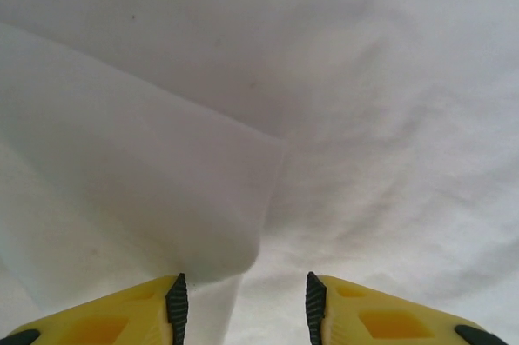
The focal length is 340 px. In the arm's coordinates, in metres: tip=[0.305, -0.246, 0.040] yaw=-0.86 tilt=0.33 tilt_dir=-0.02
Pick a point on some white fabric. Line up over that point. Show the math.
White fabric: at (378, 63)
Spot straight below the gripper: (233, 261)
Error right in the image ~ 0.048 m
Error up in the image ~ 0.062 m
Image right, in the arm's axes = (cos(yaw), sin(yaw)) = (cos(-0.86), sin(-0.86)) = (0.652, -0.758)
Image up, in the arm's axes = (-sin(yaw), cos(yaw)) = (0.758, 0.652)
Move = error right * image right + error up * image up = 0.048 * (0.652, -0.758) + 0.062 * (0.758, 0.652) = (0.078, 0.004) m
Goal = tip + move = (0.305, -0.246) + (0.078, 0.004) = (0.383, -0.242) m
Length of the move = sqrt(0.078**2 + 0.004**2) = 0.078 m
Lined up already (within 0.02 m)? 0.078 >= 0.02, so no
